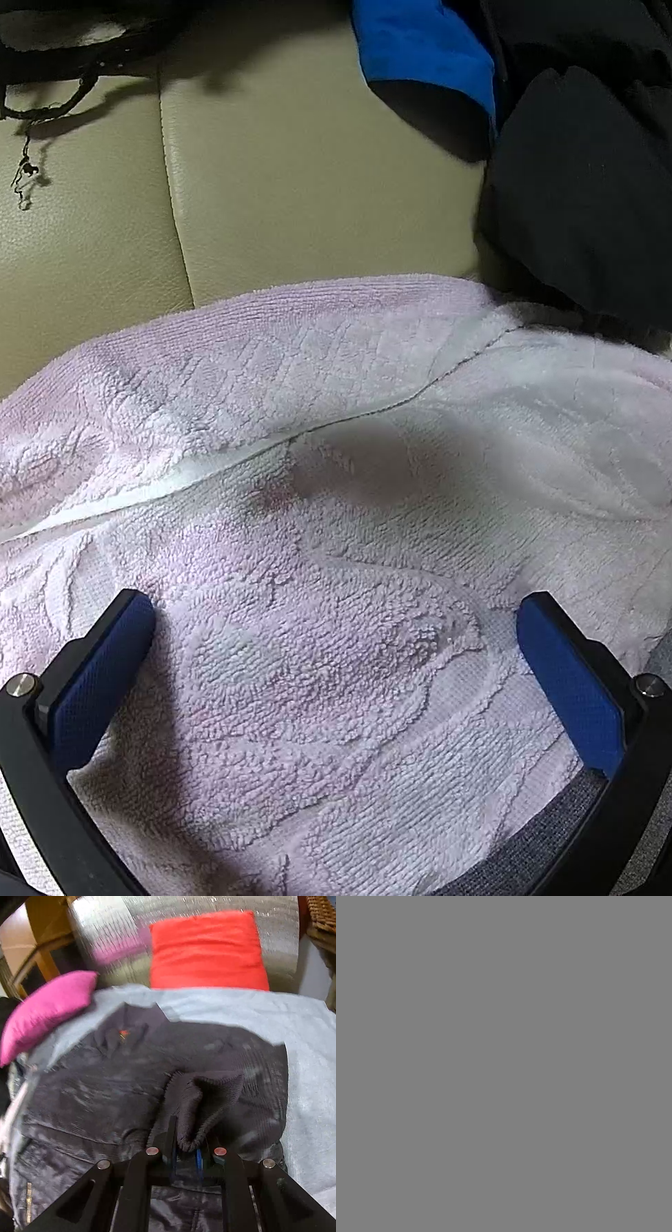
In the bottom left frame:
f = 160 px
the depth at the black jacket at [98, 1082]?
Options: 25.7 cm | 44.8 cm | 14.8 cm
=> 25.7 cm
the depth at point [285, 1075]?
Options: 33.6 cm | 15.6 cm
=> 15.6 cm
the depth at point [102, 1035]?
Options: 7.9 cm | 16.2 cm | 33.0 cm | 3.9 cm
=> 33.0 cm
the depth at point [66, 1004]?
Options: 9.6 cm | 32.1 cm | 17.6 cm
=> 32.1 cm
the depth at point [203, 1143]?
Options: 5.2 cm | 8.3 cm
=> 8.3 cm
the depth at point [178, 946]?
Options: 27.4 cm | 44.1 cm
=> 44.1 cm
